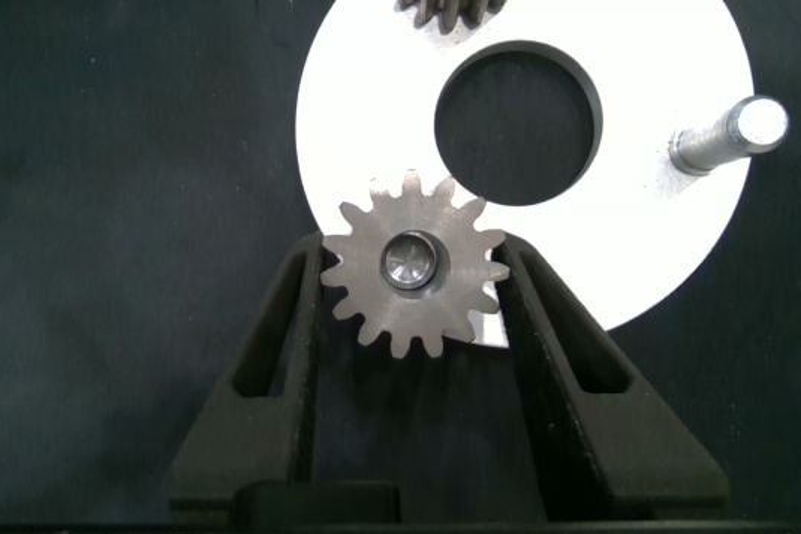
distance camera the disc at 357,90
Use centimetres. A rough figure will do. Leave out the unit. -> 15
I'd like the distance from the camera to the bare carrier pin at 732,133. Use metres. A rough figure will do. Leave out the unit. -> 0.12
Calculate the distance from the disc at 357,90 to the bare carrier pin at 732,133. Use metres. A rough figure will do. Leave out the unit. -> 0.10
